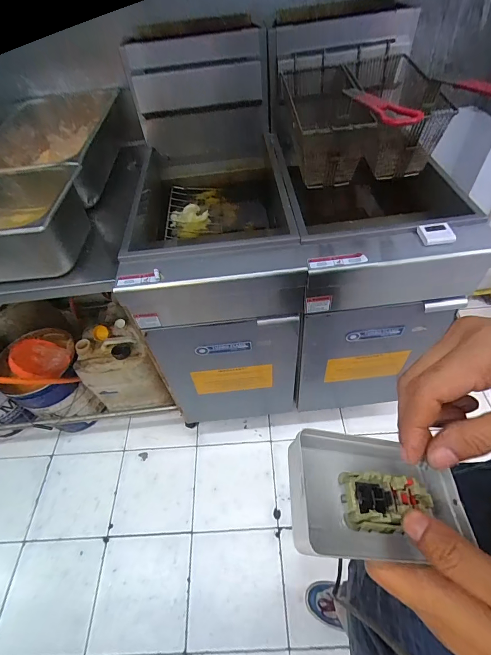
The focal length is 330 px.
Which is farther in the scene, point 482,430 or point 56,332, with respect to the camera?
point 56,332

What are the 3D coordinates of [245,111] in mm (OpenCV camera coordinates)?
(-1, -656, 1003)

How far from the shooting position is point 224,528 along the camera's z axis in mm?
1132

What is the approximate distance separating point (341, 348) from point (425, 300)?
0.241 meters

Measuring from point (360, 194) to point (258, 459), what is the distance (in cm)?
104.8

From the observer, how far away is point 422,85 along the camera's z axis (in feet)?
2.878

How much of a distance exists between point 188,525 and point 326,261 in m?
1.014

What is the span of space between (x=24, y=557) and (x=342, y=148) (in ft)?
5.181

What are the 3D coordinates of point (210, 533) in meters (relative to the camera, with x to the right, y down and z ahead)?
(-0.121, 0.702, 1.125)

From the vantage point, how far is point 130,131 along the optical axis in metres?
1.193

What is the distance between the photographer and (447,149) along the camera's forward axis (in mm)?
1109

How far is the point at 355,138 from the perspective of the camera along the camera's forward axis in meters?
0.728

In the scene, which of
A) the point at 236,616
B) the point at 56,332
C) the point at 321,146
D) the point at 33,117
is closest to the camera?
the point at 321,146

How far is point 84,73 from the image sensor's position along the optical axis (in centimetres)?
104.4

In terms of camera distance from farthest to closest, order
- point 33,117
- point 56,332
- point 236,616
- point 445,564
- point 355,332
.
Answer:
point 56,332
point 33,117
point 236,616
point 355,332
point 445,564

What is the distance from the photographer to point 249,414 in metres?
1.211

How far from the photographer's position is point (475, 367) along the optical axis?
167 millimetres

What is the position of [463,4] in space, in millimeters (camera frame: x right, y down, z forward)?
(569, -842, 860)

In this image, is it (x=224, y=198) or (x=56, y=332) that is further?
(x=56, y=332)

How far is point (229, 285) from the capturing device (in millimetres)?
682

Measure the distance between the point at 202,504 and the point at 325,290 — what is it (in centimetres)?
91.4

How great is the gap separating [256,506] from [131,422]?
624mm

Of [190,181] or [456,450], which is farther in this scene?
[190,181]
